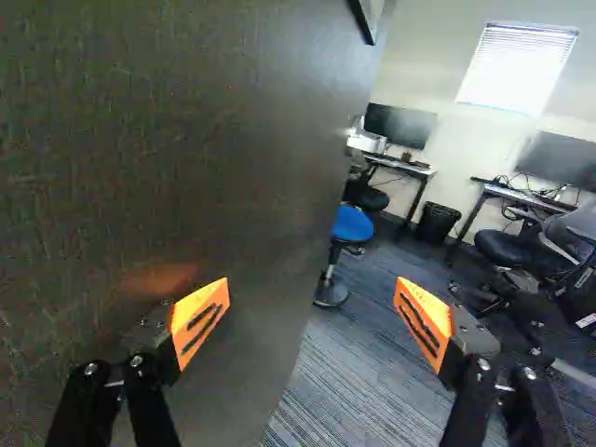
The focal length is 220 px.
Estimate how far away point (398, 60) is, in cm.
234.5
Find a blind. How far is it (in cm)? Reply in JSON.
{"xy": [517, 68], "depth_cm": 184.3}
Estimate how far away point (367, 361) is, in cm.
109.2
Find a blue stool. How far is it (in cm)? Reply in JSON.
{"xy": [353, 226], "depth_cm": 114.5}
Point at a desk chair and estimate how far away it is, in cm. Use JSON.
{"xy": [503, 250], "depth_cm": 129.7}
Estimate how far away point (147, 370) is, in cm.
10.0
